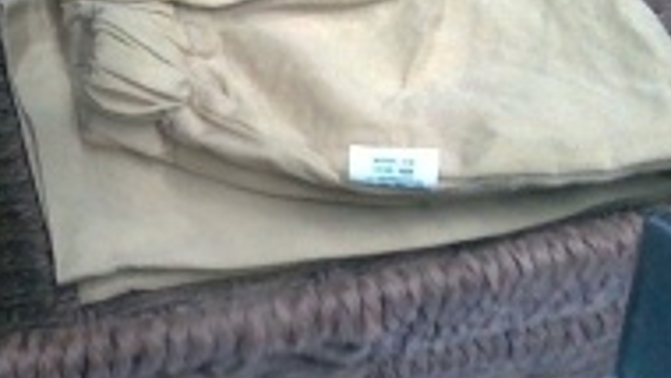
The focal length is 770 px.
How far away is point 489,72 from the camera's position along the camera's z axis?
0.917ft

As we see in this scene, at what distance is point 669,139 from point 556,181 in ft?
0.123

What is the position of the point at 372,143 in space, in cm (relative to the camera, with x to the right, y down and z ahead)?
(1.1, -1.5, 24.8)

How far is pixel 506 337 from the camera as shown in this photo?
0.183 m

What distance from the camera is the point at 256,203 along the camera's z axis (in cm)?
25.3

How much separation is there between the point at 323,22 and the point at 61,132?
0.103 meters

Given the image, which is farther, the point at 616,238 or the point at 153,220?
the point at 153,220

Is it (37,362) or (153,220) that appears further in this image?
(153,220)

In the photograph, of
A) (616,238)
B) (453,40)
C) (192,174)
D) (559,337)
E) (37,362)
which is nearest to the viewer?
(37,362)

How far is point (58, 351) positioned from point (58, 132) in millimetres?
162

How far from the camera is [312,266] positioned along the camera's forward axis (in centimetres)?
25.2

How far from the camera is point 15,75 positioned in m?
0.275

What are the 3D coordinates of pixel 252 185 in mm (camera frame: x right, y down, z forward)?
(-28, -1, 252)

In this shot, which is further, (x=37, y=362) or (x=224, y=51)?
(x=224, y=51)

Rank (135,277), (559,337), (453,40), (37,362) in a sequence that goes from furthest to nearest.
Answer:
(453,40), (135,277), (559,337), (37,362)

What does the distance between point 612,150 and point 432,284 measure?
133 millimetres

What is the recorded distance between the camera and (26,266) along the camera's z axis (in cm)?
24.4

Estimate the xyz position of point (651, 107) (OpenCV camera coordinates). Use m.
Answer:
(0.098, -0.025, 0.259)

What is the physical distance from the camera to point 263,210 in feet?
0.825

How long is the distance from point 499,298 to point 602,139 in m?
0.126

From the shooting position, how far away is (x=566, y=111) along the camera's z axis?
256 millimetres

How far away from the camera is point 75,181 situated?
0.251 metres

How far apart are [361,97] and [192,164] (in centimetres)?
6.1
